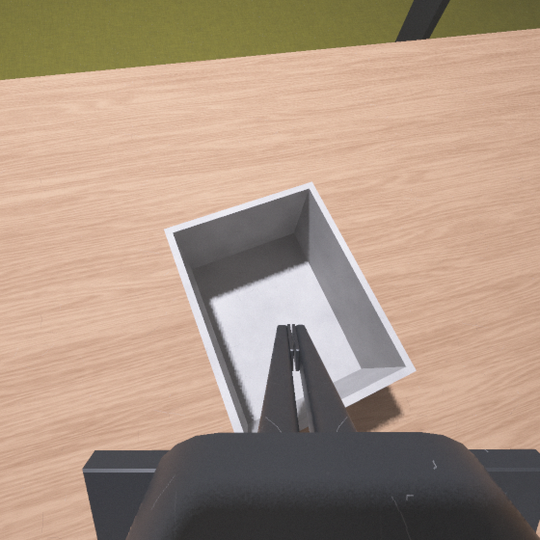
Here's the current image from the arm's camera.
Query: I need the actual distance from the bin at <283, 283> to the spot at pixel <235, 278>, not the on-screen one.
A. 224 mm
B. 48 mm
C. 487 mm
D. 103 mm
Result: B.
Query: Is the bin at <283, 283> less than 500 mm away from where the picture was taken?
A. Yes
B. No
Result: A.
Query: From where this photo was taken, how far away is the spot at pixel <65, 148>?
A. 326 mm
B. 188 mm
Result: A.
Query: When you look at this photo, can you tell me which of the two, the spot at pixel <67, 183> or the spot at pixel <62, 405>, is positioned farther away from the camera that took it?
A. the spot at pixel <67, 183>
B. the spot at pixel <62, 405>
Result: A.
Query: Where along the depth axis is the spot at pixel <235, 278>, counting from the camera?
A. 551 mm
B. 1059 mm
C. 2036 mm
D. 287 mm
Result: D.
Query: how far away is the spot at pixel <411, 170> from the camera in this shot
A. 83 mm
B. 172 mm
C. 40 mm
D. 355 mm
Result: D.
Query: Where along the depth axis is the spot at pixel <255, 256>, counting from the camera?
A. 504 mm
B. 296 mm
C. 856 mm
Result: B.
